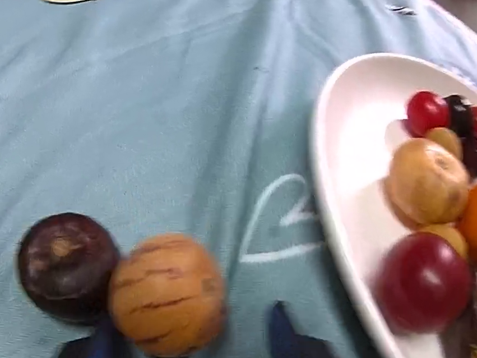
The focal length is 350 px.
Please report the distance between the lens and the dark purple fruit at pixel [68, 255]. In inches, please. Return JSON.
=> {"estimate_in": 4.6}
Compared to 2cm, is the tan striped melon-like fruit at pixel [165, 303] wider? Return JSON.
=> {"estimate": true}
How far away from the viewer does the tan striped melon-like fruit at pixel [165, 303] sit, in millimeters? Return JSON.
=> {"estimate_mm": 99}
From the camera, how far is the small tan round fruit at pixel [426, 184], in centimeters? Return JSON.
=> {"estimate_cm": 13.0}
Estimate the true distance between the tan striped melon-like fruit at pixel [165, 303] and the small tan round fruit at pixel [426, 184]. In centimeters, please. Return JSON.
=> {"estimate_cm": 12.4}
